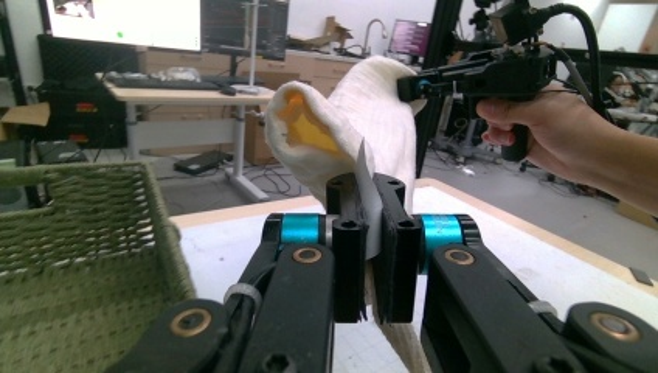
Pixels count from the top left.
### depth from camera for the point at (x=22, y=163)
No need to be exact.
128 cm.

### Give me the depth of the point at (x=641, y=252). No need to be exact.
Maybe 215 cm.

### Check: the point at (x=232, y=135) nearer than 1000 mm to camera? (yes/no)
No.

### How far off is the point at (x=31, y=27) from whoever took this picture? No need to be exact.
I'd estimate 227 cm.

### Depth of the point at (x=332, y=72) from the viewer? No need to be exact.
That's 306 cm.

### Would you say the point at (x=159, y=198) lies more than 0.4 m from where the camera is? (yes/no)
No.

